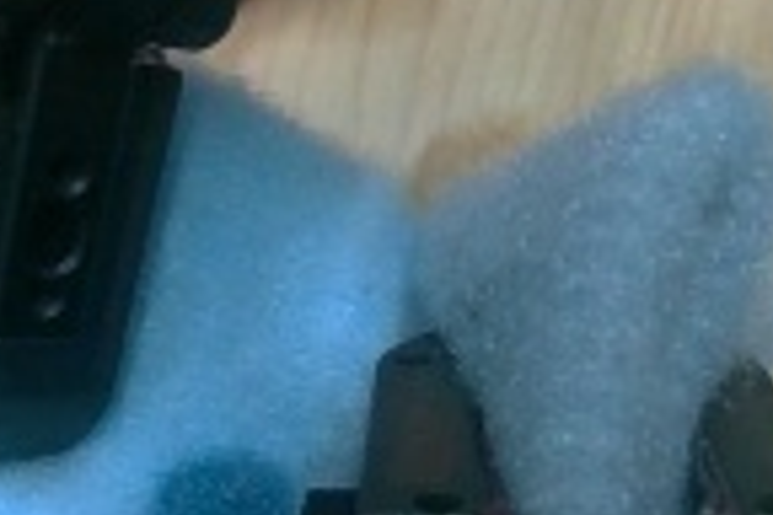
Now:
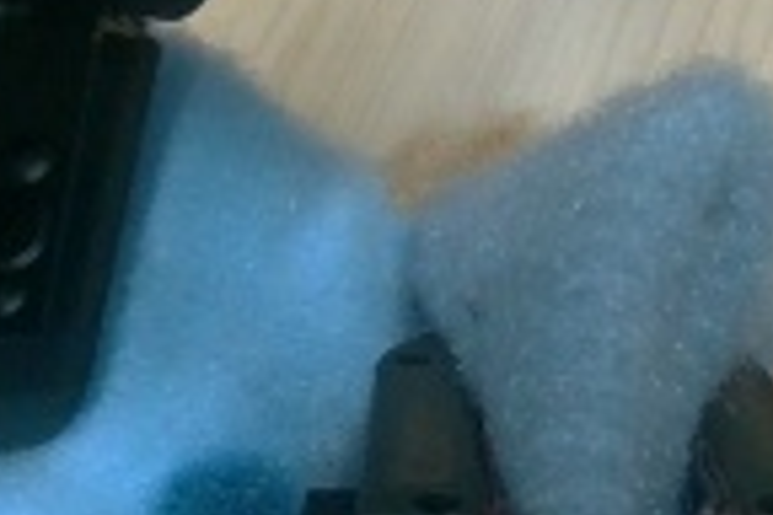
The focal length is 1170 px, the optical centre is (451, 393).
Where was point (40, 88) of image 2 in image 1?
moved
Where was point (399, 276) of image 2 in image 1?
moved
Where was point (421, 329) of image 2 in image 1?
moved
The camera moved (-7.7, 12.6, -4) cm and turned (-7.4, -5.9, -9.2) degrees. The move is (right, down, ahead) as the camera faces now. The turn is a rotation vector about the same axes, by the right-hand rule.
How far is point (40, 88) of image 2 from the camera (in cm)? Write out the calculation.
In image 1: it moved, so can't triangulate
Depth by eye: about 8.3 cm
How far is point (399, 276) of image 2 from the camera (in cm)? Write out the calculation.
In image 1: it moved, so can't triangulate
Depth by eye: about 10.5 cm
